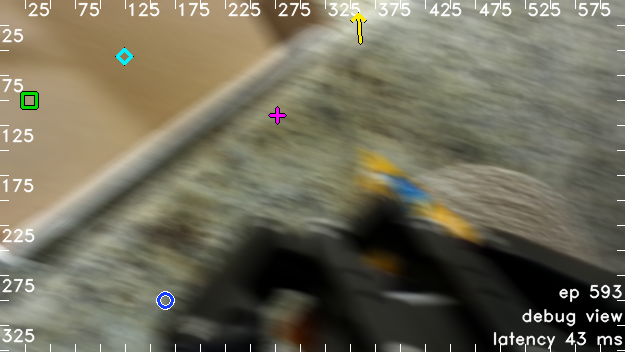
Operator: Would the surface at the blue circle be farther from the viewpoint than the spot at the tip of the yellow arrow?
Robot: No.
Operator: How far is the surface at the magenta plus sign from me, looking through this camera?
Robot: 256 millimetres.
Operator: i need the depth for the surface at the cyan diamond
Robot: 317 millimetres.
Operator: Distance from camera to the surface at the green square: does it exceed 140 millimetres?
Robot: Yes.
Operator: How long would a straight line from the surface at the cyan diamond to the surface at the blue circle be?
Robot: 203 millimetres.
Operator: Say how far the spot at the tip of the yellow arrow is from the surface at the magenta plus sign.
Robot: 199 millimetres.
